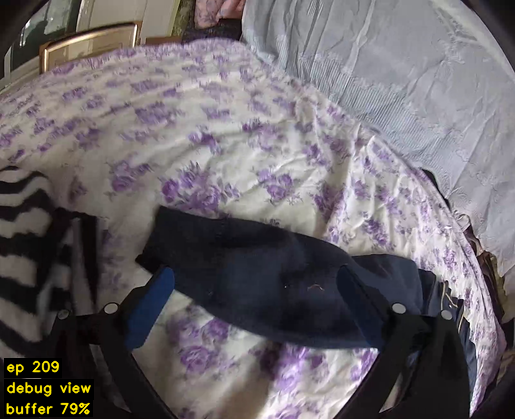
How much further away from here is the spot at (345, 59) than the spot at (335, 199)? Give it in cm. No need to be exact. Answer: roughly 20 centimeters
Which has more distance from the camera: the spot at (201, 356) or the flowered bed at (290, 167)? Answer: the flowered bed at (290, 167)
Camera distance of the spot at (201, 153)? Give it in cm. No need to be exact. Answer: roughly 21 centimeters
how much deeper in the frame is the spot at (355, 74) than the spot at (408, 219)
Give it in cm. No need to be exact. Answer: roughly 16 centimeters
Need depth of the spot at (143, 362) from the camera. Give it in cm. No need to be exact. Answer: roughly 9 centimeters
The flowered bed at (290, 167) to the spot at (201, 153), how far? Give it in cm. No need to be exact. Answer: roughly 11 centimeters
